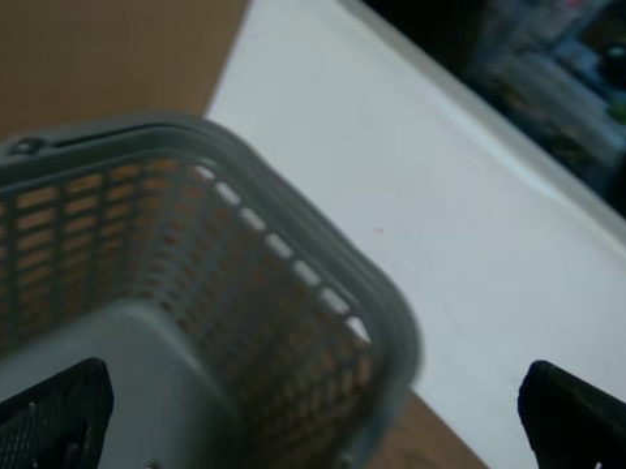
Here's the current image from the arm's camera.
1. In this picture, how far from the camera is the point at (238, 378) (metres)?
It's about 0.476 metres away.
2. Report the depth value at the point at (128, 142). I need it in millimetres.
335 millimetres from the camera.
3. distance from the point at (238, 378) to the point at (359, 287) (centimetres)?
approx 20.7 centimetres
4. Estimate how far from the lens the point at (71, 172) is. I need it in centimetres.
It's about 30.7 centimetres away.
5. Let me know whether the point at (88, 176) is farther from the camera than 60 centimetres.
No.
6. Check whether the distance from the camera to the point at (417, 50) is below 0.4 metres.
No.
